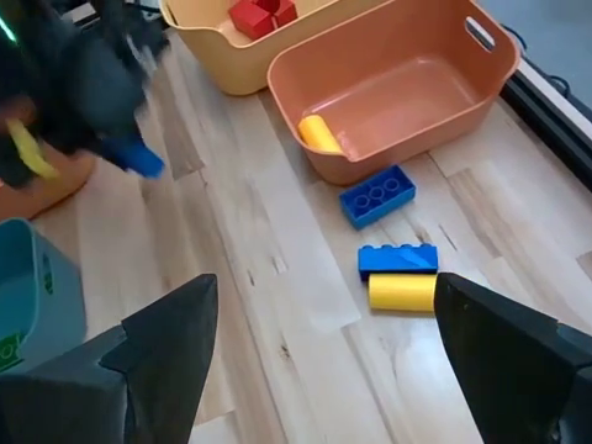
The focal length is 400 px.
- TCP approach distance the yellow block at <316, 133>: 31.8 centimetres.
